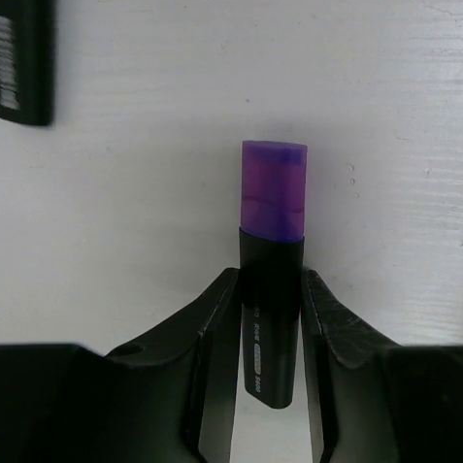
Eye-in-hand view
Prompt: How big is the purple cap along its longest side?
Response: 3.3 cm

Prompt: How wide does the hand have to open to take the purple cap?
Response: 2.1 cm

